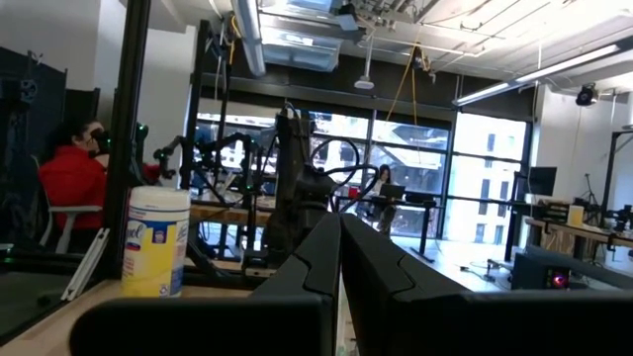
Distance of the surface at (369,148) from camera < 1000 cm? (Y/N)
Y.
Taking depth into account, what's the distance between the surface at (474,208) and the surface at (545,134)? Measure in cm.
The distance is about 144.1 cm.
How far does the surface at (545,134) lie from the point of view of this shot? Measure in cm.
The surface at (545,134) sits about 460.7 cm away.
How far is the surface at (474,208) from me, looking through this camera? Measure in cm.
Depth: 481.7 cm.
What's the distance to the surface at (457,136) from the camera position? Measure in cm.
Somewhere near 480.0 cm.
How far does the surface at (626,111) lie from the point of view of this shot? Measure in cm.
Estimated at 454.4 cm.
